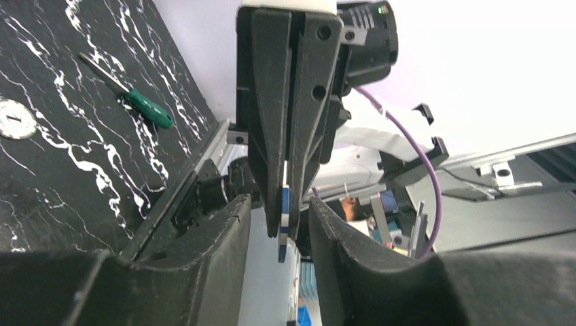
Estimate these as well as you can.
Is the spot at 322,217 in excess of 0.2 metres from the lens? no
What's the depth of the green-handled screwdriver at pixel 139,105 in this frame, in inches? Around 17.7 inches.
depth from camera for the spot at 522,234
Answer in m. The depth is 2.786 metres.
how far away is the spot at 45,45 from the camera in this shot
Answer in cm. I'd estimate 33.8 centimetres.
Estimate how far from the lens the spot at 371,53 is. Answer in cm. Roughly 24.5 centimetres.
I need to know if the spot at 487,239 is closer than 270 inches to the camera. yes
